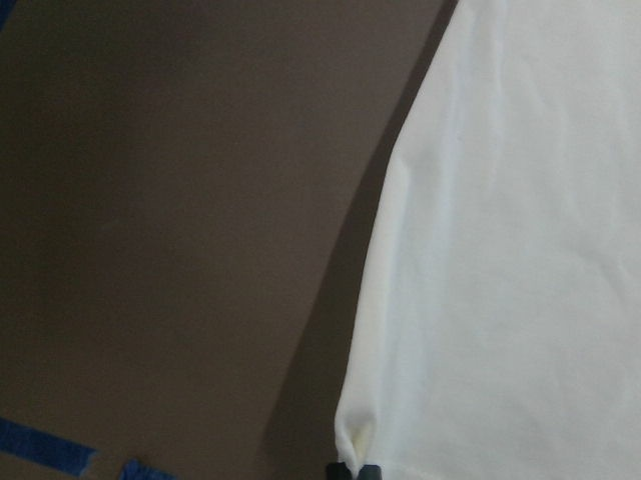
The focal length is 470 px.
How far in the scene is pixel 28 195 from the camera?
0.161 meters

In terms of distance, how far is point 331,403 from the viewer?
169 millimetres

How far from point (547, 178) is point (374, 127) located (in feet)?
0.242

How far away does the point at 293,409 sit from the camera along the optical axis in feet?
0.548

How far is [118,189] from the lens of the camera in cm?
16.5

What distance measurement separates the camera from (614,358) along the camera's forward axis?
0.185m

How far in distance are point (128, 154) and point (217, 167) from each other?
0.103 ft

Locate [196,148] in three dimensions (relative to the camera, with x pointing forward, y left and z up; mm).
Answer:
(170, 45, 35)

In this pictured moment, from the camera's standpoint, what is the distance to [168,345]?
0.535 ft

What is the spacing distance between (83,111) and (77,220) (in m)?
0.039

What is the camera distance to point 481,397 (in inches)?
6.96

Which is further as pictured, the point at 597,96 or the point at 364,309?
the point at 597,96

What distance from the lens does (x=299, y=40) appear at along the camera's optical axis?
17.9cm

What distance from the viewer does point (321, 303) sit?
0.563 feet

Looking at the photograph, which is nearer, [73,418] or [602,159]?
[73,418]

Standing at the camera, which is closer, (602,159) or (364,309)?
(364,309)

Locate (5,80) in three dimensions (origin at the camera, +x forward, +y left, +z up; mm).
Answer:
(163, 111, 57)

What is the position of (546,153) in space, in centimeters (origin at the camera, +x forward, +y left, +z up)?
(18.9, -9.1, 3.6)

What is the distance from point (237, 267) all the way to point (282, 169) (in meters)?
0.040

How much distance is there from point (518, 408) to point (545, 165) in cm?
9.7

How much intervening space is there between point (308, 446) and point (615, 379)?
0.124 m
